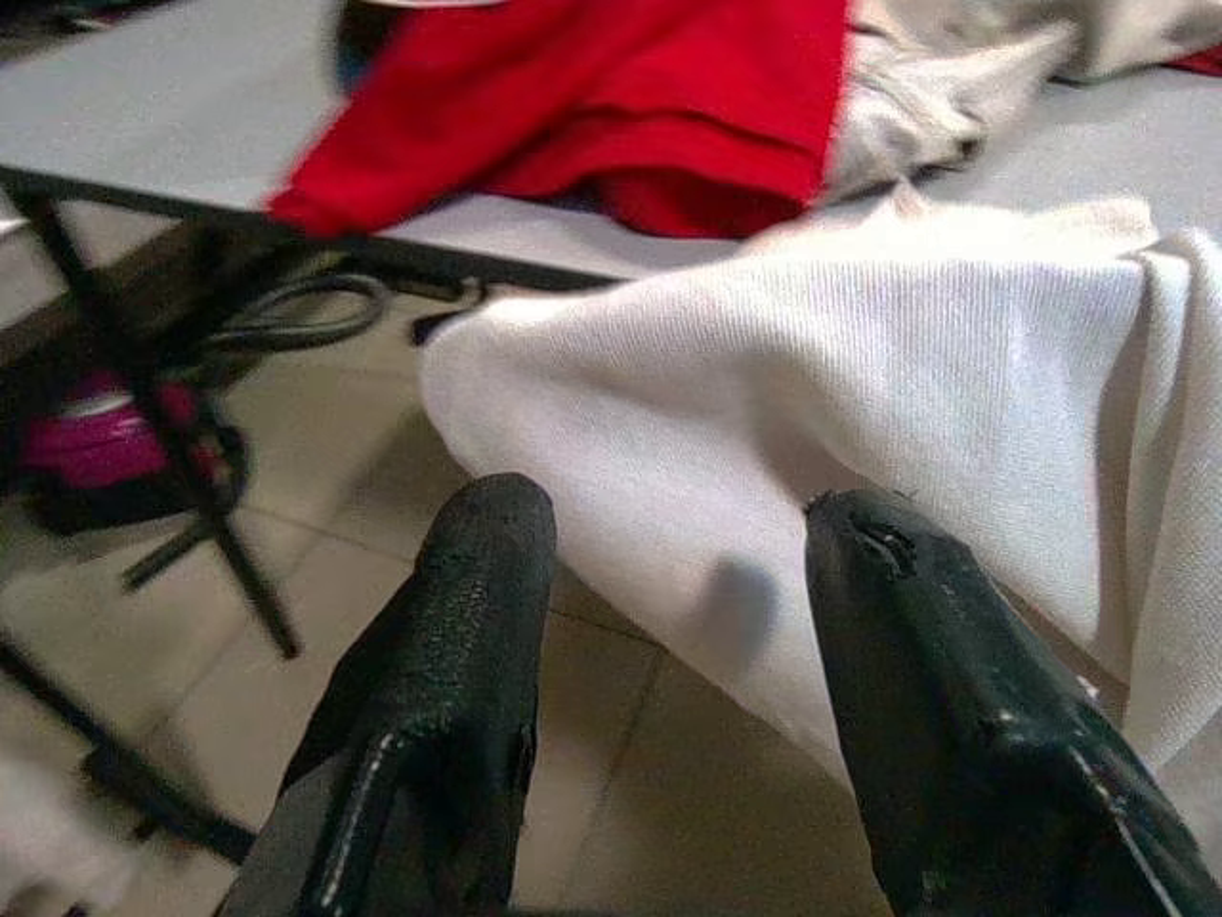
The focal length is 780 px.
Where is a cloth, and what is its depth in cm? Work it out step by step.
Pixel: (524, 96)
Endpoints: (338, 118), (831, 118)
Apparent size = 831 - 338 = 493 px
Real size ~ 22.4 cm
Depth = focal length * real size / apparent size = 780 * 22.4 / 493 = 35.4 cm
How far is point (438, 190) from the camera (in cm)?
36.3
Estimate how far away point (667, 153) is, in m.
0.310
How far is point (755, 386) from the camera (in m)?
0.135
